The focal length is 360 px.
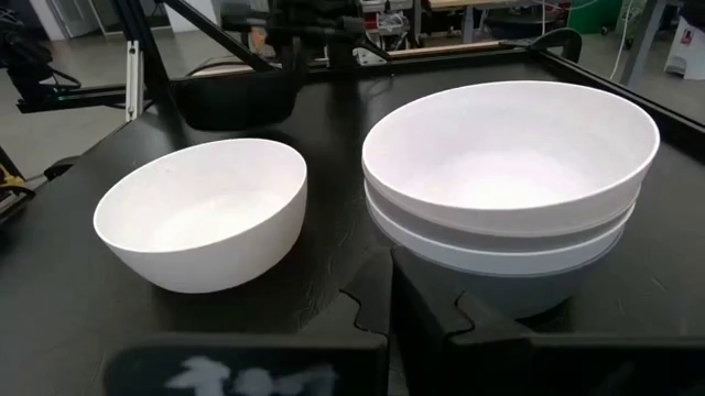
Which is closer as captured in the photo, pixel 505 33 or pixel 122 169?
pixel 122 169

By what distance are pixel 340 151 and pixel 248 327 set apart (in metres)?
0.25

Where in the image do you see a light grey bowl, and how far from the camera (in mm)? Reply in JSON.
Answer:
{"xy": [497, 288], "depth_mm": 191}

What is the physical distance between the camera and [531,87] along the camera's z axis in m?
0.26

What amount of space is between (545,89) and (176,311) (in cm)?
30.6

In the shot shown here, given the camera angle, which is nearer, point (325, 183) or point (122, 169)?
point (325, 183)

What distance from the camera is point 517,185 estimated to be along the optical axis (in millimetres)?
277

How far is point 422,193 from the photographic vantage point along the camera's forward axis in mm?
270

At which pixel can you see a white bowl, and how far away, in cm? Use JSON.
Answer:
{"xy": [509, 154], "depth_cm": 27.7}

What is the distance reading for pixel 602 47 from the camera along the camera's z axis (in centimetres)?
348.5

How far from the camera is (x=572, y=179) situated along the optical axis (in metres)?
0.25

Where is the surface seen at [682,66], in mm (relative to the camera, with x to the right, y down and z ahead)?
(2696, -1104, 2904)

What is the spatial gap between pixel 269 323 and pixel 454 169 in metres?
0.18

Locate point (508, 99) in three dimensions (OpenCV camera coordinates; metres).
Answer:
(0.117, -0.077, 0.268)

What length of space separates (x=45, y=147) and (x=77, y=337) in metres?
3.23

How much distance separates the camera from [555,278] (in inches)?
7.26

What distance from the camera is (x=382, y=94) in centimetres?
58.5

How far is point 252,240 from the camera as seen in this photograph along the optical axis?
0.24m

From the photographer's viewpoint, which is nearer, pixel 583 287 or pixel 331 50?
pixel 583 287
